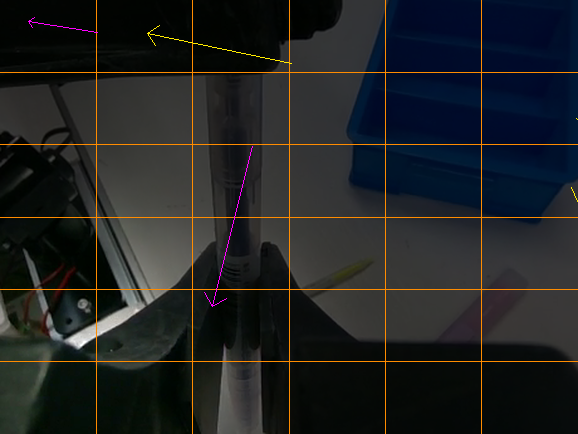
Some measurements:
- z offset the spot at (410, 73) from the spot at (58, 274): 3.9 inches
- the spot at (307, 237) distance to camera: 19.6 inches
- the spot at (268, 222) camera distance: 20.1 inches
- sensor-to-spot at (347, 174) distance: 21.0 inches
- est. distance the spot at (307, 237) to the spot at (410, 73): 9.6 inches
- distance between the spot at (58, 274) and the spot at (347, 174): 12.4 inches
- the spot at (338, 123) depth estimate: 22.4 inches
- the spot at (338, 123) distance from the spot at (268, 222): 5.9 inches
